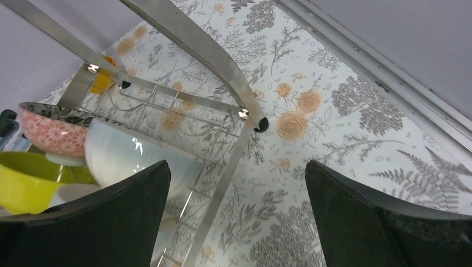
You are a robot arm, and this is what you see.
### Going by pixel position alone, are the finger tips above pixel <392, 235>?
yes

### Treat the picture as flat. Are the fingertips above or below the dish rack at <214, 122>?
below

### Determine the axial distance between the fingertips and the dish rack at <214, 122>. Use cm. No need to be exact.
approx. 16 cm

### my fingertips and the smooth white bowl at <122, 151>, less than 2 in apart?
no

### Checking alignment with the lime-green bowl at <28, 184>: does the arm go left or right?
left

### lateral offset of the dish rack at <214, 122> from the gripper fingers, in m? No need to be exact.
left: 0.03 m

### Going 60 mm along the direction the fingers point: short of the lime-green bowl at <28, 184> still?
no

